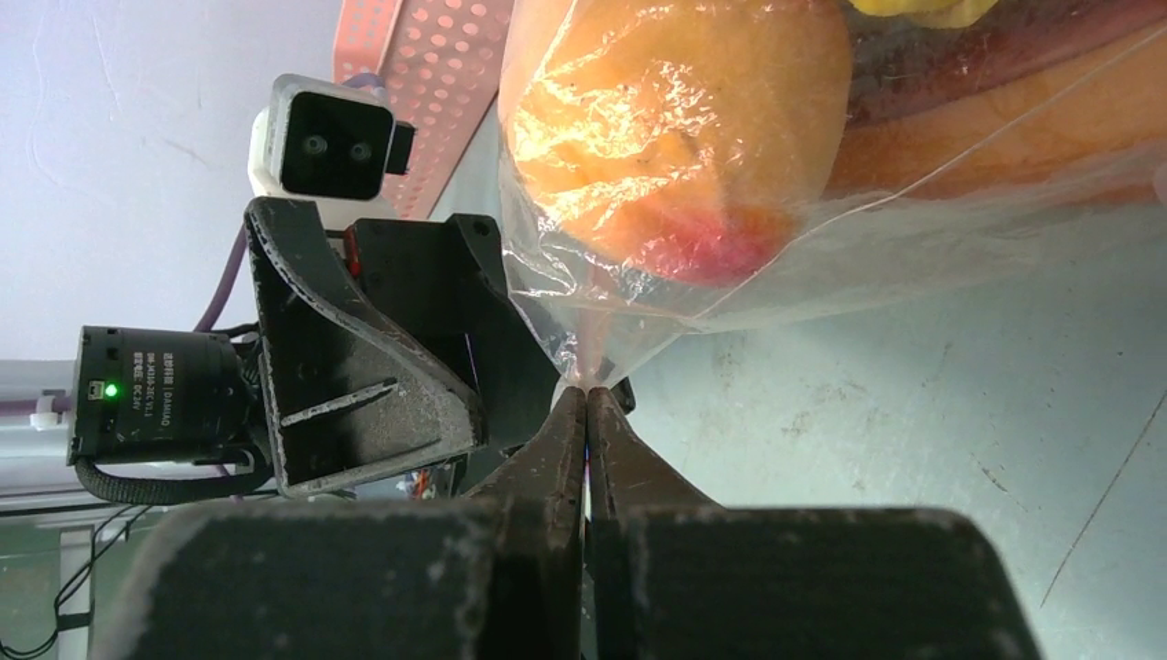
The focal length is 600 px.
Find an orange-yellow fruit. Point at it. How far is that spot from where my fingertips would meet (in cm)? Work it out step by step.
Where the fingertips would meet: at (585, 402), depth ≈ 14.9 cm
Orange-yellow fruit: at (675, 99), depth ≈ 12.1 cm
Forward = object depth − fingertip depth = 12.1 − 14.9 = -2.8 cm
Right of the fingertips ≈ 1.8 cm
Down from the fingertips ≈ -6.5 cm
Straight-line distance = √(forward² + right² + down²) = √((-2.8)² + 1.8² + (-6.5)²) = 7.3 cm
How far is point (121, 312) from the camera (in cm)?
64.8
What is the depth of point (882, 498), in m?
0.162
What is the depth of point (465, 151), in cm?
48.3
